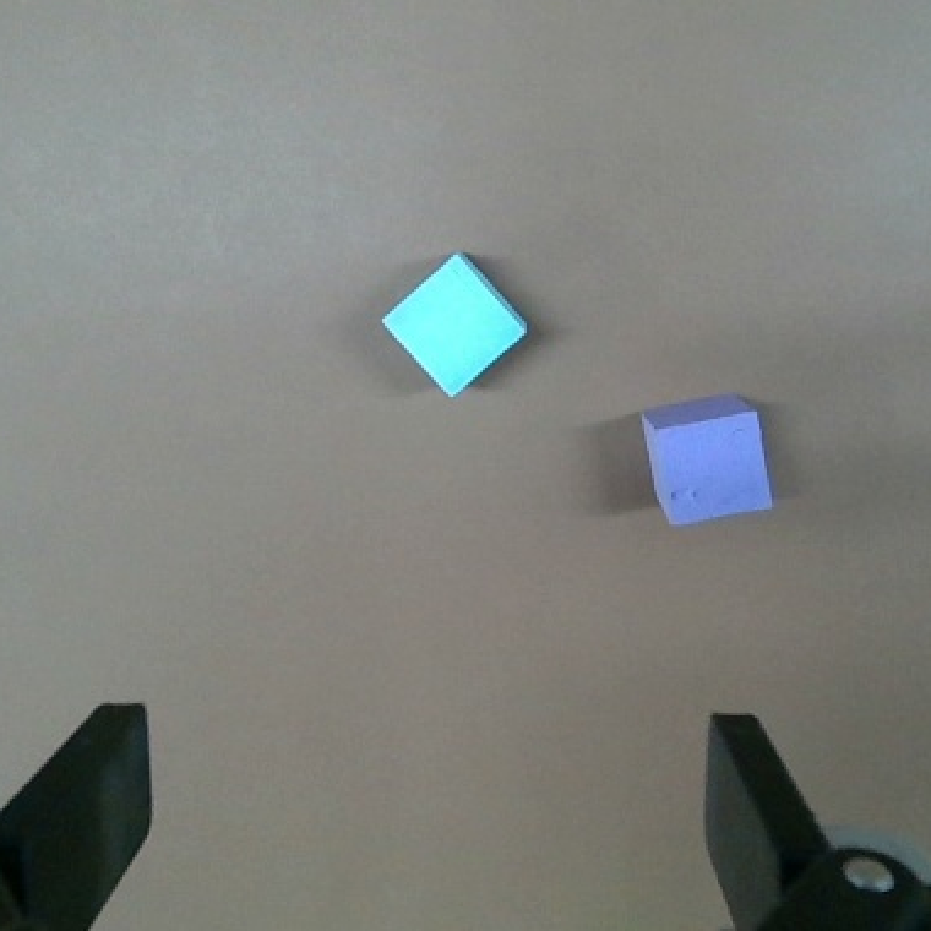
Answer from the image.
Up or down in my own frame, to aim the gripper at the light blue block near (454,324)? Up.
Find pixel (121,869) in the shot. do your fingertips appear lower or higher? Higher.
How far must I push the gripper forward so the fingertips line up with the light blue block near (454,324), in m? 0.393 m.
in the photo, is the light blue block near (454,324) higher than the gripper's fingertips Yes.
